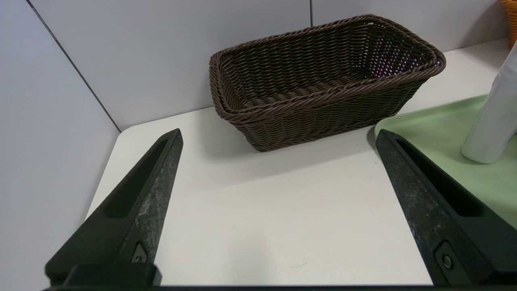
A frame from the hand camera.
Question: Moving the bottle at (494, 127) away from the photo's centre by pushing: which side is the pusher on, right or left?
Answer: Left.

Question: Drag the bottle at (494, 127) horizontally toward the nearest side edge of the frame. Which of its sides is at the front, left or right?
Answer: Right.

